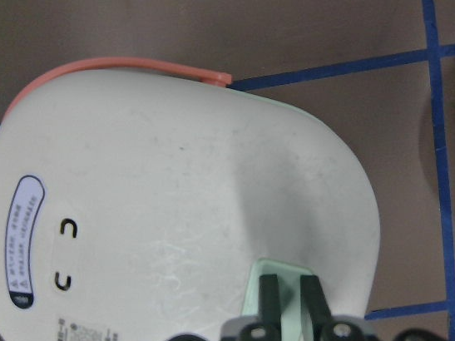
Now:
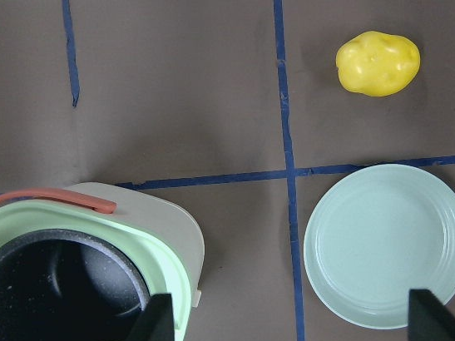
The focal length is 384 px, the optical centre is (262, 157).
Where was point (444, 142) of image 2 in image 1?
out of view
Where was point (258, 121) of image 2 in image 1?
out of view
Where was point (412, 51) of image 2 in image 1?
out of view
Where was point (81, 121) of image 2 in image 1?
[141, 3]
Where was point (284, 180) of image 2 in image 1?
[425, 63]
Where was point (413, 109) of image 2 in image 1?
out of view
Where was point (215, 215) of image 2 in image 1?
[330, 121]
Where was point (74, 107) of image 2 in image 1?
out of view
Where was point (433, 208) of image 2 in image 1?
out of view
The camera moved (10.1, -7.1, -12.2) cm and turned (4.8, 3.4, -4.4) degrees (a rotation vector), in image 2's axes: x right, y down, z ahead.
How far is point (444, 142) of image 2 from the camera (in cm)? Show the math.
Same point in image 1: out of view, so can't triangulate
Depth: about 47.4 cm
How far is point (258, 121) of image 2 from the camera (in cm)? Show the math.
Same point in image 1: out of view, so can't triangulate
Depth: about 46.7 cm
